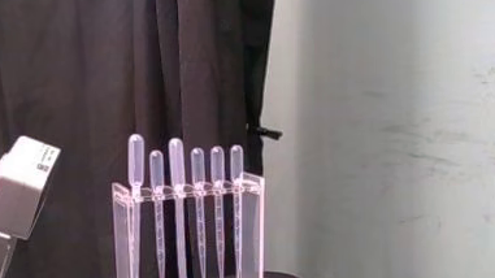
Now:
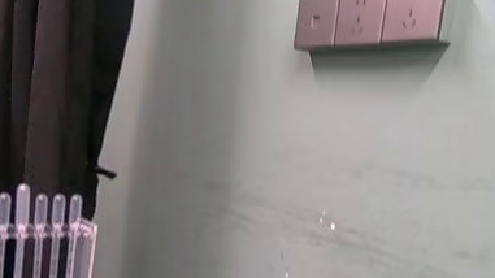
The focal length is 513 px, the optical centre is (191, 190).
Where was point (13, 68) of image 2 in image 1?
[159, 31]
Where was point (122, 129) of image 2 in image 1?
[283, 84]
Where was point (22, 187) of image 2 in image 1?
[174, 141]
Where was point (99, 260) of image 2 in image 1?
[273, 229]
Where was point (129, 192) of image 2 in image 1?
[298, 152]
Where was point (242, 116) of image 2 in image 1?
[426, 37]
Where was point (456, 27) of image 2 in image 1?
out of view
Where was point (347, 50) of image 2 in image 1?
out of view
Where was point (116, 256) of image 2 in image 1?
[291, 223]
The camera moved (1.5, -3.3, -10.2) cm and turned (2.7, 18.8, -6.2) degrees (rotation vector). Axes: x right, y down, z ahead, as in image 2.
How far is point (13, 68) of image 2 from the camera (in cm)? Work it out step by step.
Match in image 1: (159, 31)
Lens distortion: small
Without the rotation = (159, 31) rotated by (-2.7, -18.8, 6.2) degrees = (0, 35)
Parallax in y = 35 − 68 = -33 px
Pixels from centre = 35 − 190 = -155 px
Depth = (focal length × move down − pixels from centre × move ahead) ÷ parallax = (513 × (-3.3) − (-155) × (-10.2)) ÷ (-33) = (-1692.9 − 1581) ÷ (-33) = -3273.9 ÷ (-33) = 99.2 cm
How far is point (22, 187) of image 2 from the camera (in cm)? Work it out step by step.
Match in image 1: (174, 141)
Lens distortion: small
Without the rotation = (174, 141) rotated by (-2.7, -18.8, 6.2) degrees = (2, 152)
Parallax in y = 152 − 187 = -35 px
Pixels from centre = 152 − 190 = -38 px
Depth = (focal length × move down − pixels from centre × move ahead) ÷ parallax = (513 × (-3.3) − (-38) × (-10.2)) ÷ (-35) = (-1692.9 − 387.6) ÷ (-35) = -2080.5 ÷ (-35) = 59.4 cm
